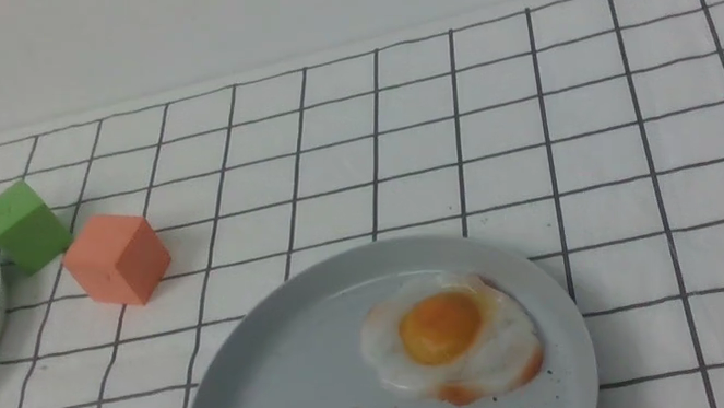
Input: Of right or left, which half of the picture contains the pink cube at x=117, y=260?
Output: Left.
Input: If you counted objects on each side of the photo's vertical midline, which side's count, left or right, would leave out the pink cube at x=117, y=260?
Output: Right.
